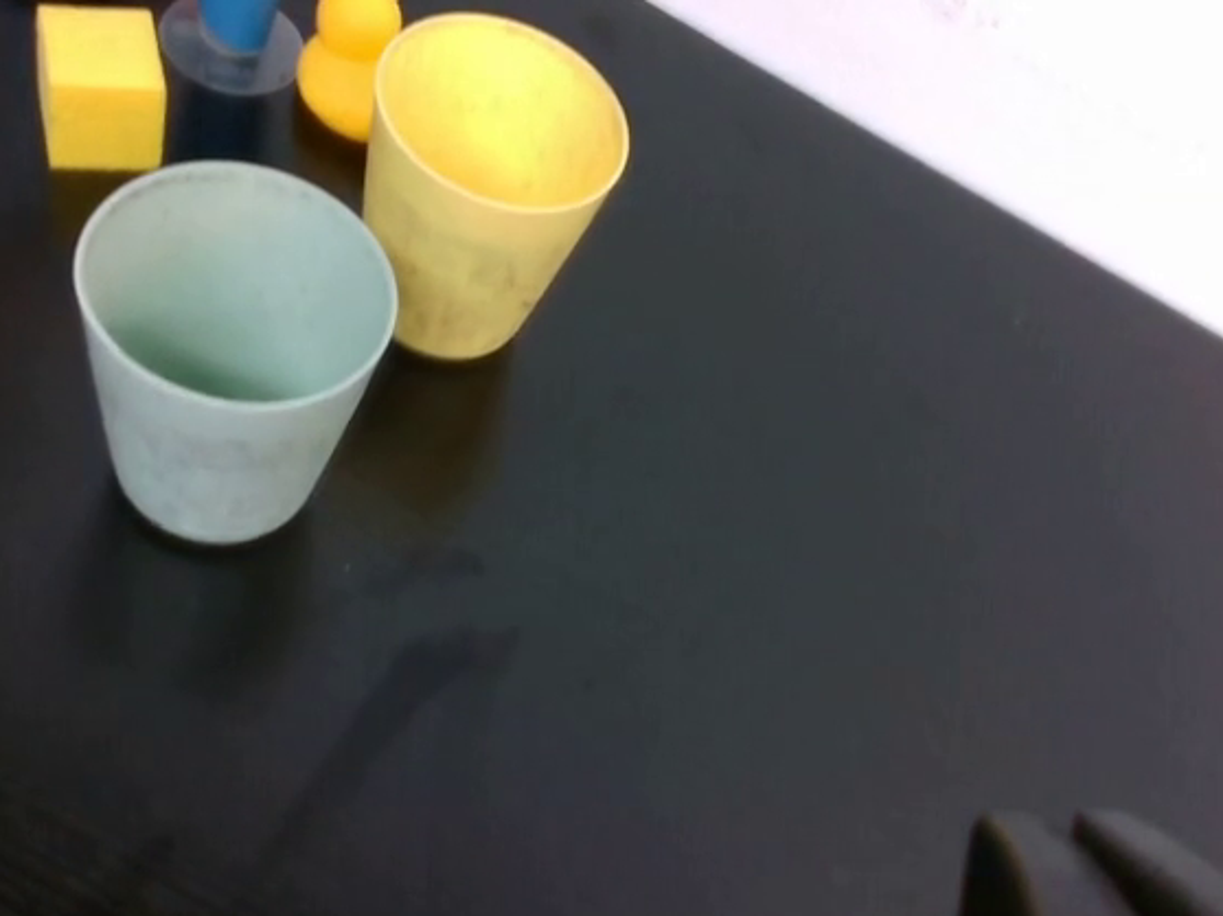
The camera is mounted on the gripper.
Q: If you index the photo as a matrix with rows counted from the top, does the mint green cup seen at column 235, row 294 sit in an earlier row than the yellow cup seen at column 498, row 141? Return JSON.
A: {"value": "no"}
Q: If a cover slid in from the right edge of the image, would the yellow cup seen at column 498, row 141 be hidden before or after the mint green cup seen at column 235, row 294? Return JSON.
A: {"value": "before"}
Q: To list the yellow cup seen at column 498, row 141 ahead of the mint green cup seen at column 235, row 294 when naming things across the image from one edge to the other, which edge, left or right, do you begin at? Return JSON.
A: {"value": "right"}
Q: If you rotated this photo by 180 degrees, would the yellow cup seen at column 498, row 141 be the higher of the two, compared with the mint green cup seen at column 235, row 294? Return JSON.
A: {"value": "no"}
